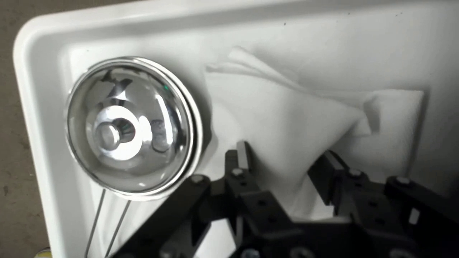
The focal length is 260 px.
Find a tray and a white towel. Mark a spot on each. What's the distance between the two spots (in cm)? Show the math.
Tray: pixel (356, 44), depth ≈ 16.4 cm
White towel: pixel (292, 119), depth ≈ 15.1 cm
Gap across the image ≈ 6.4 cm
Depth gap = 16.4 - 15.1 = 1.3 cm
Distance = √(gap across the image² + depth gap²) = √(6.4² + 1.3²) = 6.5 cm
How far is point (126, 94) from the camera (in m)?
0.167
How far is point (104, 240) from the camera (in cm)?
24.0
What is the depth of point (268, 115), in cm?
15.5
